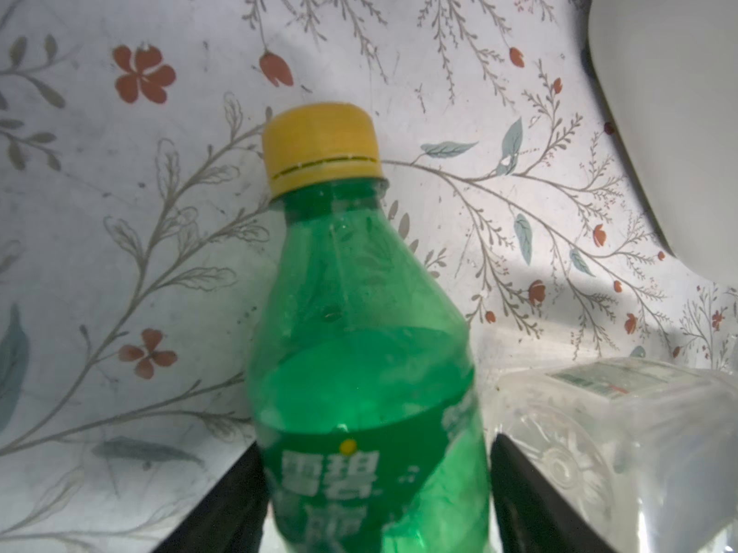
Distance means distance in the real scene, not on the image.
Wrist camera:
how far is it pixel (528,156) to pixel (475,183)
Answer:
Pixel (528,156) and pixel (475,183) sit about 1.4 inches from each other.
Guess how far pixel (475,183) is from the lens.
Answer:
Pixel (475,183) has a depth from the camera of 5.4 inches.
Depth reading at pixel (528,156)?
Answer:
From the lens, pixel (528,156) is about 5.8 inches away.
How far does the camera sit from pixel (695,180)?
Answer:
Seen from the camera, pixel (695,180) lies at a depth of 5.5 inches.
Distance from camera: which is greater, pixel (425,67) or pixel (361,519)?
Answer:
Comparing how far pixel (425,67) and pixel (361,519) are from the camera, the farther is pixel (425,67).
Tell me the distance between pixel (695,180) and pixel (645,124).
Answer:
A string stretched from pixel (695,180) to pixel (645,124) would measure 1.3 inches.
How much is the distance from pixel (361,519) to pixel (402,86)?
Answer:
The distance separating pixel (361,519) and pixel (402,86) is roughly 5.3 inches.
depth from camera for pixel (645,124)
Answer:
From where the picture was taken, pixel (645,124) is about 5.6 inches away.
